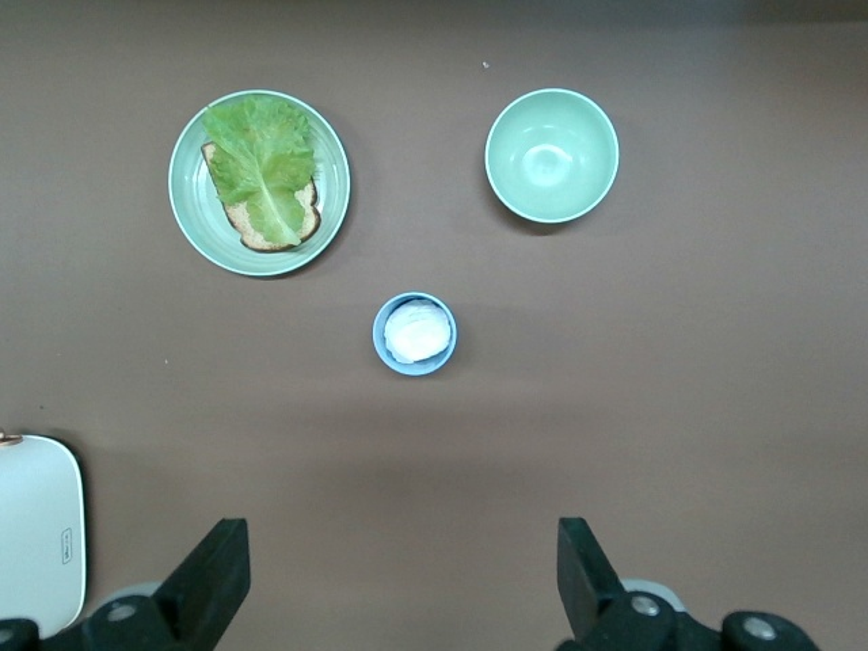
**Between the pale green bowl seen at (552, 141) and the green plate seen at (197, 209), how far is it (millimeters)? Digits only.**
397

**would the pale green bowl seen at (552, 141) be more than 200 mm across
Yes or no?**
No.

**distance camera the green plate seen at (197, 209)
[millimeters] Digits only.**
581

